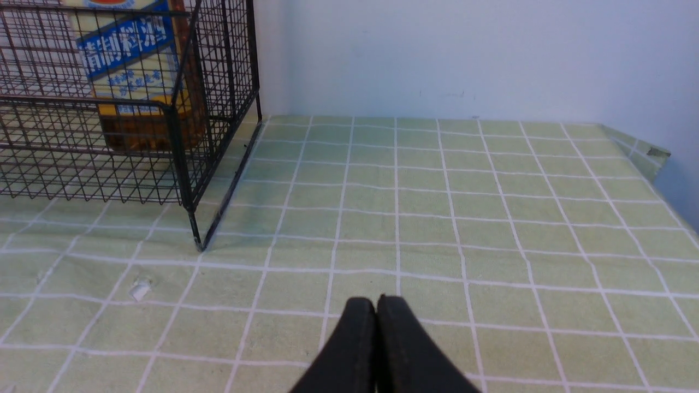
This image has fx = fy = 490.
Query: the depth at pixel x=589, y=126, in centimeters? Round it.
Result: 61 cm.
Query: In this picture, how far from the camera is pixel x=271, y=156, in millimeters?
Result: 517 mm.
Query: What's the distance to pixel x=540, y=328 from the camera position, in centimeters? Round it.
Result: 34 cm.
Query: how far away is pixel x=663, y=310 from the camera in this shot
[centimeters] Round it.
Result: 35 cm.
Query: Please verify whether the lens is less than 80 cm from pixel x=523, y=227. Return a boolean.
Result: True
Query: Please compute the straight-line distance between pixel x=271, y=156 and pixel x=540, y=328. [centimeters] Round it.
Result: 31 cm.
